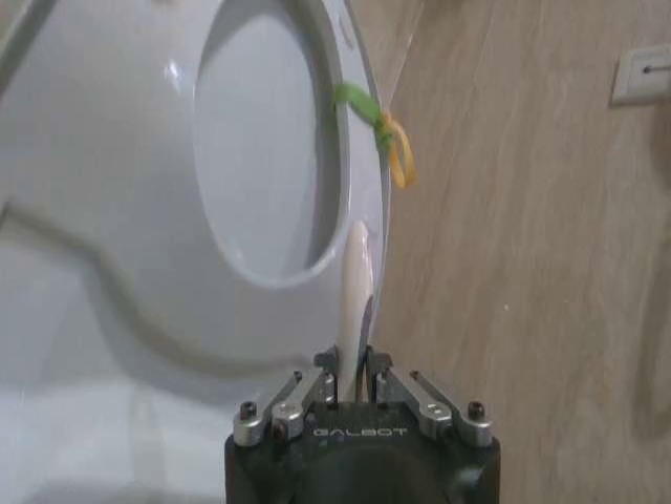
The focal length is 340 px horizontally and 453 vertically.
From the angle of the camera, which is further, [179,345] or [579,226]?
[579,226]

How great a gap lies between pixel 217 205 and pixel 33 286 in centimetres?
16.4

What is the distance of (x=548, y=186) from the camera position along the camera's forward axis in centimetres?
67.7

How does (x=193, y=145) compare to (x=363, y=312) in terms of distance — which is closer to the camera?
(x=363, y=312)

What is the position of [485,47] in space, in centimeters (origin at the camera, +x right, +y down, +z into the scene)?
(39.1, -40.3, 89.9)

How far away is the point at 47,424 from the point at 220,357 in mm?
134

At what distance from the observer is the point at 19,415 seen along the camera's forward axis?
23.4 centimetres

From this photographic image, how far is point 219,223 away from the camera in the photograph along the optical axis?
36.9cm

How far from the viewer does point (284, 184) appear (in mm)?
443

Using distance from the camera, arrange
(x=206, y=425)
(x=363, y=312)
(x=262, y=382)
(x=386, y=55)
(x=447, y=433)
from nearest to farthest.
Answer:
(x=447, y=433), (x=363, y=312), (x=206, y=425), (x=262, y=382), (x=386, y=55)

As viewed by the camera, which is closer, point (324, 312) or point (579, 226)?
point (324, 312)

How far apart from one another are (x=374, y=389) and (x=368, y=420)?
0.183 feet

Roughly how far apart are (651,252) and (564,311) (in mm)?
140

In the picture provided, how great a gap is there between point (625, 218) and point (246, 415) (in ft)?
2.276

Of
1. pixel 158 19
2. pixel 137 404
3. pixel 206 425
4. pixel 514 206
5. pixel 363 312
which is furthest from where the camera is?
pixel 514 206

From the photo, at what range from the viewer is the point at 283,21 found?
45.5 cm

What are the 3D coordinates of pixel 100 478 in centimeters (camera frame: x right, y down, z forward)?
(-17.5, 12.5, 24.9)

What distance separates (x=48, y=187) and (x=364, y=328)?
22.4cm

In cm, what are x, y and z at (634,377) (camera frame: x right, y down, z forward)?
(44.2, 14.1, 50.2)

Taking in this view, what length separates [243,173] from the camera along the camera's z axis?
1.306 ft

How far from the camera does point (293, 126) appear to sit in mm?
457

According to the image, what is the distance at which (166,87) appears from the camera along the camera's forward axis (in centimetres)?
26.5

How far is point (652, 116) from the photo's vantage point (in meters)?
0.606
